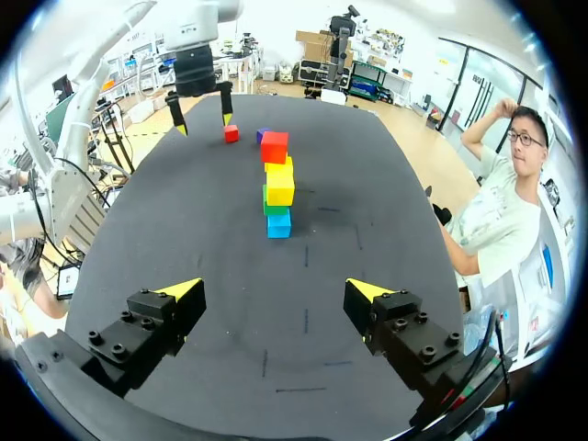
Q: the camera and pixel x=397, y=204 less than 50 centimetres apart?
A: yes
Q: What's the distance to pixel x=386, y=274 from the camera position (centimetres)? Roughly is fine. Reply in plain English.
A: Pixel x=386, y=274 lies at roughly 24 centimetres from the camera.
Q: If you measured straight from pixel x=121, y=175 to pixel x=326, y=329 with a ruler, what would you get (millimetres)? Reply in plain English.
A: distance from pixel x=121, y=175 to pixel x=326, y=329 is roughly 1876 millimetres
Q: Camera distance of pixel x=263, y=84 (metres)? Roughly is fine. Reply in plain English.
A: The distance between the lens and pixel x=263, y=84 is 2.82 metres.
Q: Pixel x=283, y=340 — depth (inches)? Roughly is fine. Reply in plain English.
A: The range from the camera to pixel x=283, y=340 is 7 inches.
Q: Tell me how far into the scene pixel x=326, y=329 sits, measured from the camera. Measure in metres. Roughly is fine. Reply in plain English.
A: From where the picture was taken, pixel x=326, y=329 is about 0.20 metres away.
